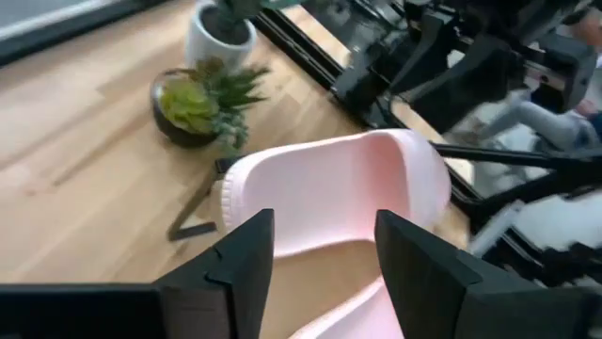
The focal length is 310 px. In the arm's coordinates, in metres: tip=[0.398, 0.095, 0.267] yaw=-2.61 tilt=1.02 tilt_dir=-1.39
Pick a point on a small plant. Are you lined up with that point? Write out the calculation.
Small plant: at (205, 100)
Spot straight below the gripper: (180, 319)
Gap right in the picture ≈ -0.036 m, after correcting for the viewing angle (in raw pixels, the point is right of the landing spot)
Gap up in the picture ≈ 0.227 m
Picture right, in the arm's axes = (cos(yaw), sin(yaw)) = (cos(-2.61), sin(-2.61)) = (-0.862, -0.507)
Picture up, in the arm's axes = (-sin(yaw), cos(yaw)) = (0.507, -0.862)
Move = gap right × picture right + gap up × picture up = -0.036 × (-0.862, -0.507) + 0.227 × (0.507, -0.862) = (0.146, -0.177) m
Target = tip + move = (0.398, 0.095) + (0.146, -0.177) = (0.544, -0.082) m
Distance to move = √(0.146² + (-0.177)²) = 0.229 m
Lined up (within 0.02 m)? 0.229 ≥ 0.02, so no
